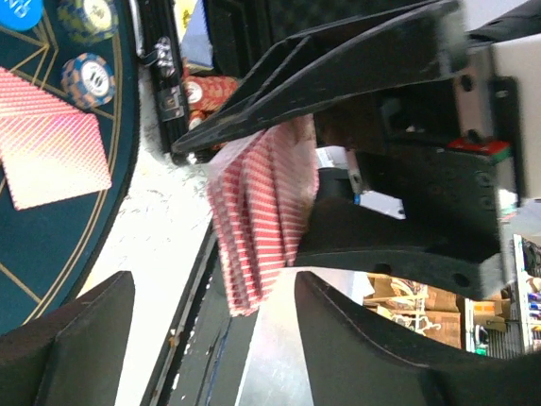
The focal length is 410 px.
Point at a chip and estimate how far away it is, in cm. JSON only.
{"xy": [88, 77], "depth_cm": 32.0}
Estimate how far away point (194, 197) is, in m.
0.461
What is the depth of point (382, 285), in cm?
346.6
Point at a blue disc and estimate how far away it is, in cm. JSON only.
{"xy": [12, 13], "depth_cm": 28.2}
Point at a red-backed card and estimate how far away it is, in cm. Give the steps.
Position in the image: (51, 152)
Edge pixels: (43, 116), (62, 199)
Span in pixels = √((62 − 43)² + (199 − 116)²) = 85 px
True span ≈ 6.3 cm
Depth = focal length × true span ÷ span in pixels = 410 × 6.3 ÷ 85 = 30.4 cm
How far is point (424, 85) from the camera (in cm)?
16.2
